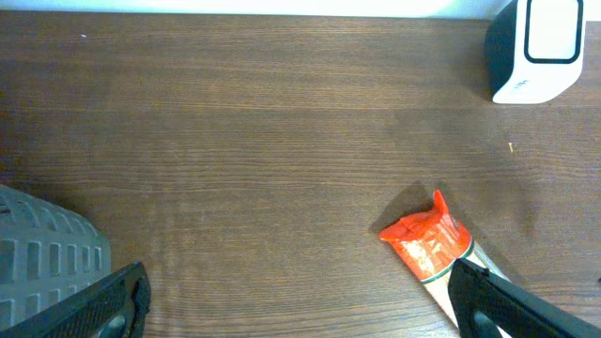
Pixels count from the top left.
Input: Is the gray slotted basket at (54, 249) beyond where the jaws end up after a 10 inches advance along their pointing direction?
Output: No
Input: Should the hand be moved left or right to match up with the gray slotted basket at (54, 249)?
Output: Left!
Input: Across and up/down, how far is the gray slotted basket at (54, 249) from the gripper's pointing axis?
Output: Left: 7.4 inches / down: 3.3 inches
